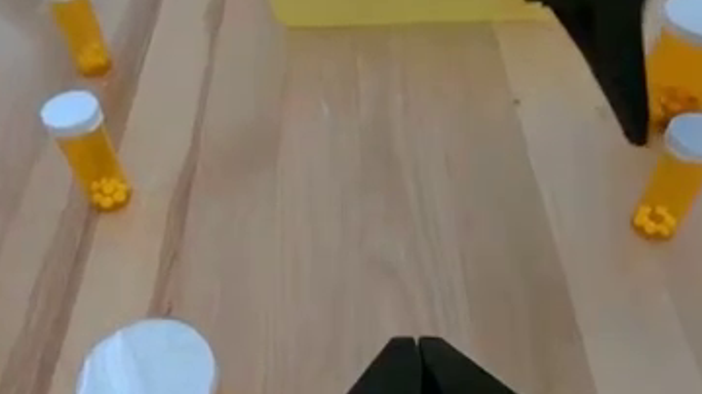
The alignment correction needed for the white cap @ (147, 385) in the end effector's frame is 76 mm left and 55 mm down.
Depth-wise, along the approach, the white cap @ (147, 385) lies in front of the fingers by 77 mm.
